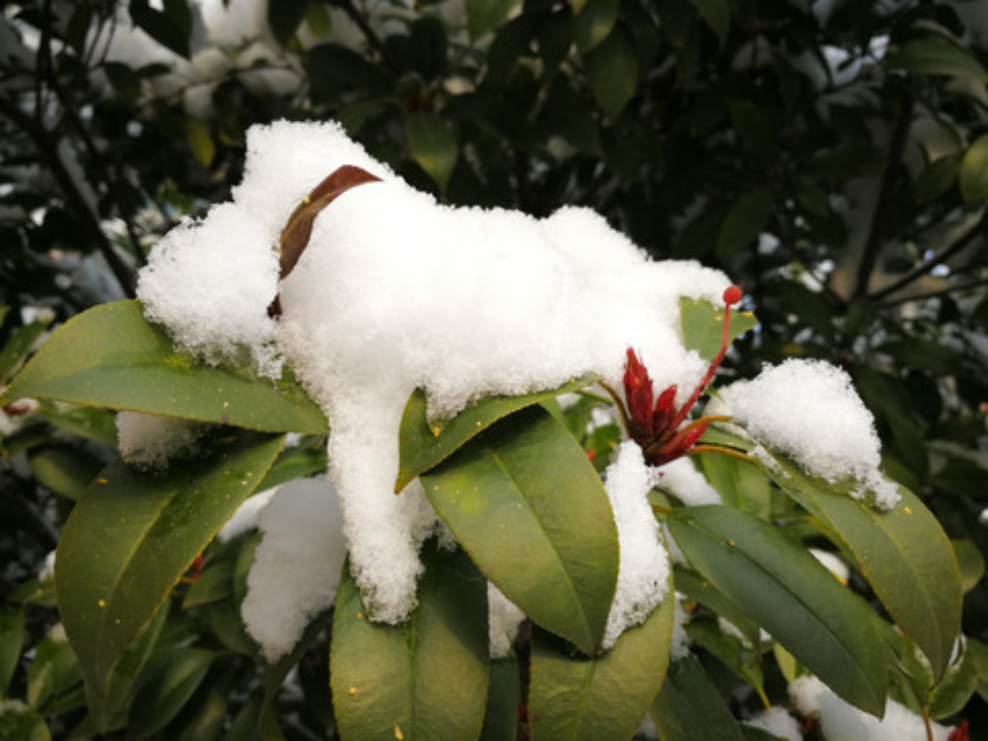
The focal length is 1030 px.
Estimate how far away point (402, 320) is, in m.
0.25
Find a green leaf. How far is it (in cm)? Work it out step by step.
Pixel: (145, 542)
Edges: (66, 632), (243, 433)
Size in pixels = √((243 − 66)² + (632 − 433)²) = 266 px
Actual size ≈ 6.0 cm
Depth = focal length × actual size ÷ size in pixels = 1030 × 6.0 ÷ 266 = 23.2 cm
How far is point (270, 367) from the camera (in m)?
0.25
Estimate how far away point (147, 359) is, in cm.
23.0
